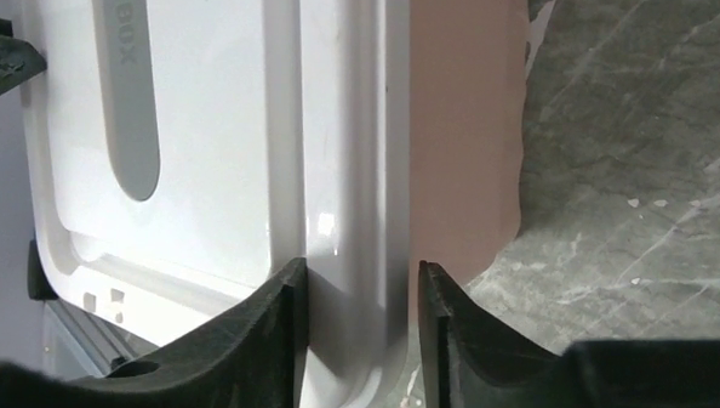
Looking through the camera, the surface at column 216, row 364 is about 3.0 inches away.
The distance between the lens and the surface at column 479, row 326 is 3.6 inches.
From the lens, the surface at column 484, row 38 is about 8.0 inches away.
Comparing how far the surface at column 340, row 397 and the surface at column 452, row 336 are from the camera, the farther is the surface at column 340, row 397.
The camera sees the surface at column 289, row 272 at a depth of 5.2 inches.
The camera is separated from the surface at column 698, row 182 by 8.2 inches.
